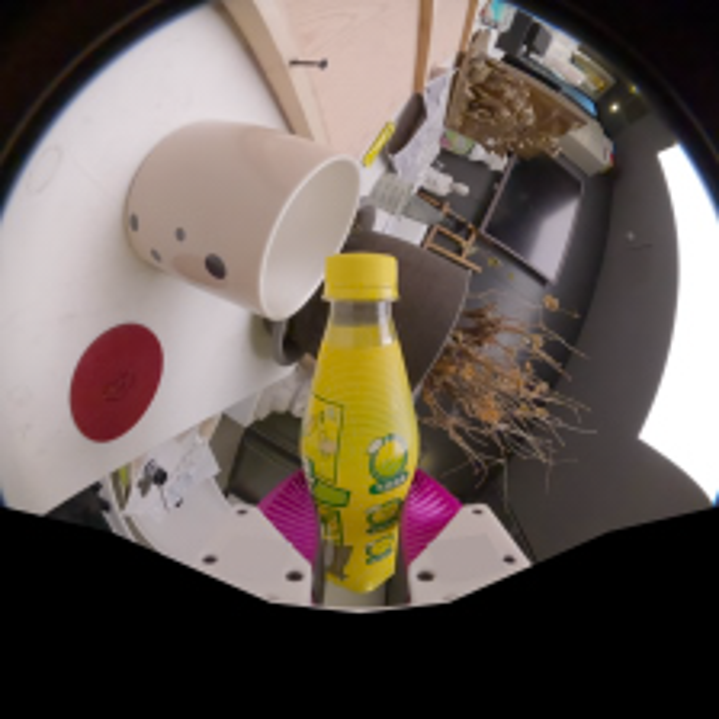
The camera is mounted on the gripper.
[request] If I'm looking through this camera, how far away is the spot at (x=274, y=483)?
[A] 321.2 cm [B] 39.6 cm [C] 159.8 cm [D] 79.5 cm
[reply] A
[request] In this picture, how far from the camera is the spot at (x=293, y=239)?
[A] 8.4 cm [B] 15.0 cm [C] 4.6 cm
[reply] B
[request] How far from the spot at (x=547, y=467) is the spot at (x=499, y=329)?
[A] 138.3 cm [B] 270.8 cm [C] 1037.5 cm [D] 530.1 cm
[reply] B
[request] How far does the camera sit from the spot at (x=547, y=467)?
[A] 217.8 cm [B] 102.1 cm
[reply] A
